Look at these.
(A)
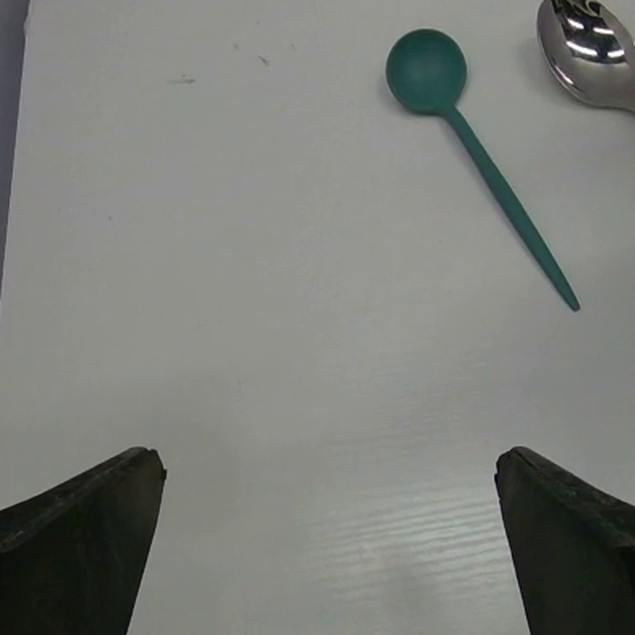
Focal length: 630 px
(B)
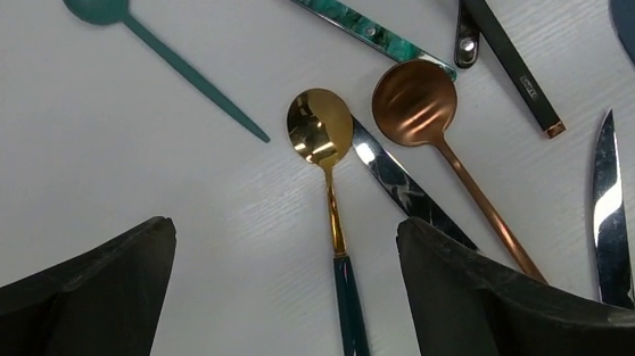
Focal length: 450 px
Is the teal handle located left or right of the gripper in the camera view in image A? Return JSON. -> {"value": "right"}
